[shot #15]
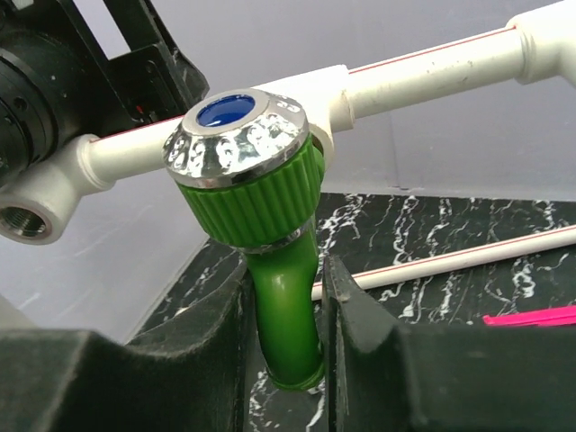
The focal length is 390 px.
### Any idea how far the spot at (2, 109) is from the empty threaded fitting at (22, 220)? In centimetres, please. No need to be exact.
6 cm.

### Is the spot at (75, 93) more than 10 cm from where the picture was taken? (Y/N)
Y.

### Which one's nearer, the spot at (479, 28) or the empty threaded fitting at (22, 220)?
The empty threaded fitting at (22, 220).

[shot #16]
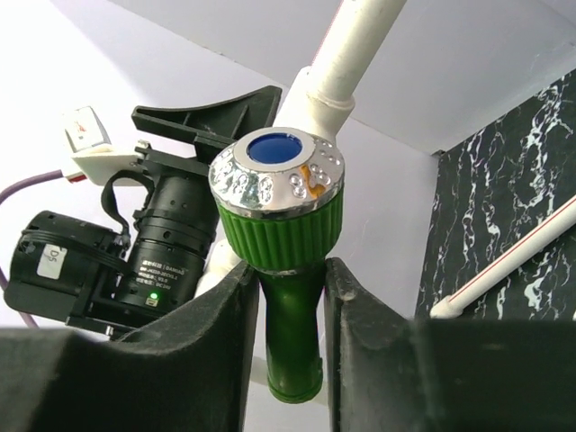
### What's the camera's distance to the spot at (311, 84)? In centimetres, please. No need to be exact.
19 cm.

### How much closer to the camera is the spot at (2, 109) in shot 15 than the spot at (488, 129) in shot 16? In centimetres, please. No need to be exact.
53 cm.

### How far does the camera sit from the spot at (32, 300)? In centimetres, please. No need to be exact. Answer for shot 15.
58 cm.

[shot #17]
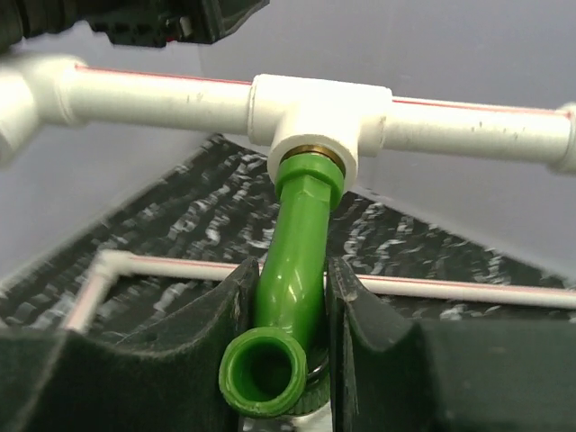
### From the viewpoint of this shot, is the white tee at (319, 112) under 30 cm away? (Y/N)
Y.

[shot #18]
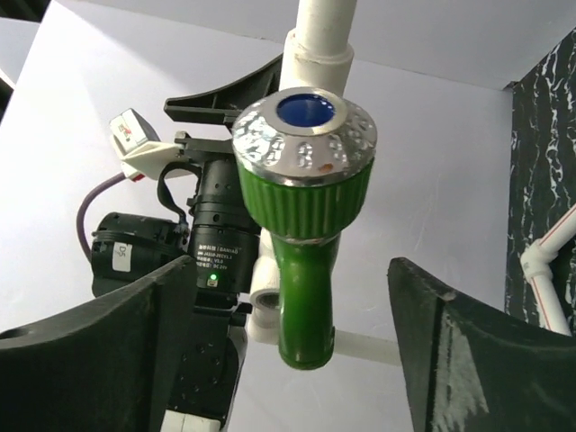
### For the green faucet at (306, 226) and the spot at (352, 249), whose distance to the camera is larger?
The spot at (352, 249).

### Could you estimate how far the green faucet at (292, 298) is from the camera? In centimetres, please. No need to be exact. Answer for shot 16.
12 cm.

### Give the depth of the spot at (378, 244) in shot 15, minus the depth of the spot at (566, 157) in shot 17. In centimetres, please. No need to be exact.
47 cm.

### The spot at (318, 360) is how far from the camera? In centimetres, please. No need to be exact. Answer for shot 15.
12 cm.

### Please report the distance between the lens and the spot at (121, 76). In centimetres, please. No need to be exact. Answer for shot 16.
73 cm.

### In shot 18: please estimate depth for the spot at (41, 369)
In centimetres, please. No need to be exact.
7 cm.

